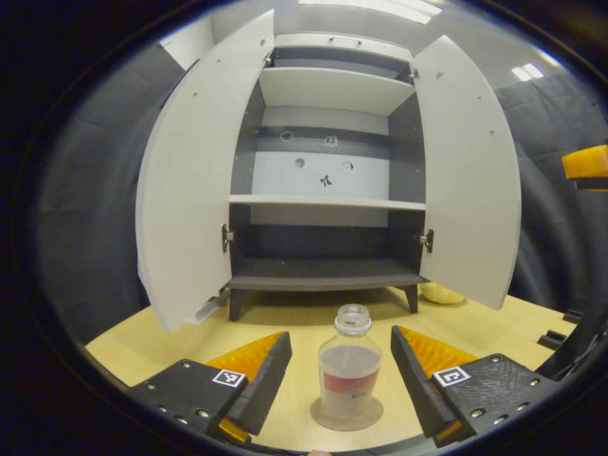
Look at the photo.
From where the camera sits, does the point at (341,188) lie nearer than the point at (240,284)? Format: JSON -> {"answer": false}
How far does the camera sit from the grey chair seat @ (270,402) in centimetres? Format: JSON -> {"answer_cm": null}
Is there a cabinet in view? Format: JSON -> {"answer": true}
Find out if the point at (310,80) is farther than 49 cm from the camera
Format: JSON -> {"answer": false}
